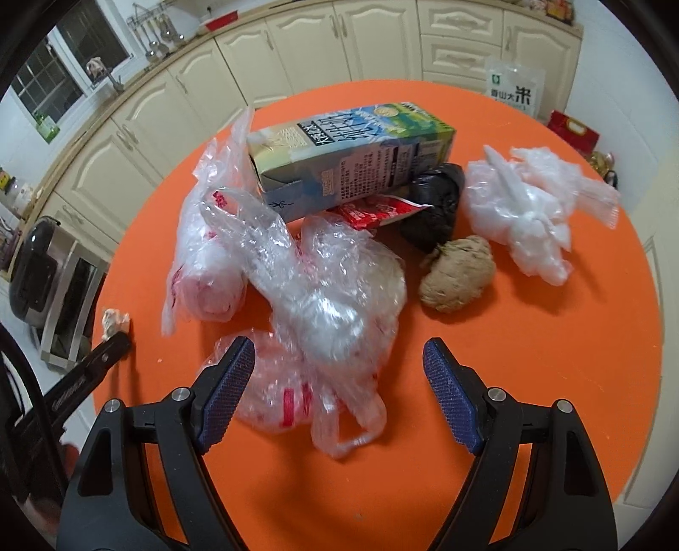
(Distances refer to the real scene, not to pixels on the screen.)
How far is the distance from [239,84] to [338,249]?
1.818 meters

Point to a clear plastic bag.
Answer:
[323,288]

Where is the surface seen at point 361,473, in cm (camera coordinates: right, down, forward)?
(1.2, 10.3, 10.6)

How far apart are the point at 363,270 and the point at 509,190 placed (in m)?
0.088

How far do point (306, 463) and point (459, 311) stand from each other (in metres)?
0.118

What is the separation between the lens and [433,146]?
0.126m

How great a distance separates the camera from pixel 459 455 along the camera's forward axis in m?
0.099

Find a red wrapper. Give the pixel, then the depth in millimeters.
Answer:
[378,212], 130 millimeters

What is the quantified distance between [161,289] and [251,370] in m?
0.141

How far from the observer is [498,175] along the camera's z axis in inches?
4.42

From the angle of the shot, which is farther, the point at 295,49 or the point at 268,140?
the point at 295,49

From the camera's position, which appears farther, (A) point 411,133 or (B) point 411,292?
(B) point 411,292

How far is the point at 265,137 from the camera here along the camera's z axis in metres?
0.116

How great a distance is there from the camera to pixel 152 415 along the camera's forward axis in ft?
0.200

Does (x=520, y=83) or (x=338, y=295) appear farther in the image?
(x=520, y=83)

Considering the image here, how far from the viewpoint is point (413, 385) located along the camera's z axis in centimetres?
12.2

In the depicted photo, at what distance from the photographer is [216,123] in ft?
4.273

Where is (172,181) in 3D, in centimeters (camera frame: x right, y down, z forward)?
(-19.9, -11.1, 25.8)

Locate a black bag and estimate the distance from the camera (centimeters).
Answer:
[437,204], 12.8 centimeters

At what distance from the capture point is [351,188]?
0.430ft

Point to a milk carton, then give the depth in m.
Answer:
(348,157), 0.115 m
